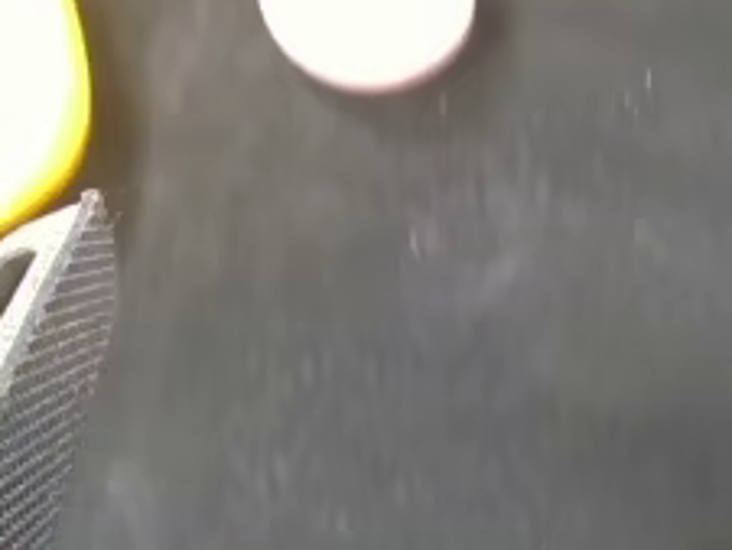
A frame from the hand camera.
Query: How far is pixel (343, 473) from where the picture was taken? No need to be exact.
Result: 10 in
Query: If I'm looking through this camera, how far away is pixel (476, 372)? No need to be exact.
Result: 11 in
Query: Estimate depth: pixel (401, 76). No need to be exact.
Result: 12 in
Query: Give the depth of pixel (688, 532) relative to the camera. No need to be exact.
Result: 10 in
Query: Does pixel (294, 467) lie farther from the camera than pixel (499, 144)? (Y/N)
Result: N
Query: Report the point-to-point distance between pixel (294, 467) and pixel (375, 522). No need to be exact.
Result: 1 in
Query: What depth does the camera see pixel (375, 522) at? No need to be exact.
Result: 10 in
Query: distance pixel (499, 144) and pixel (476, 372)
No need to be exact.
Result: 3 in
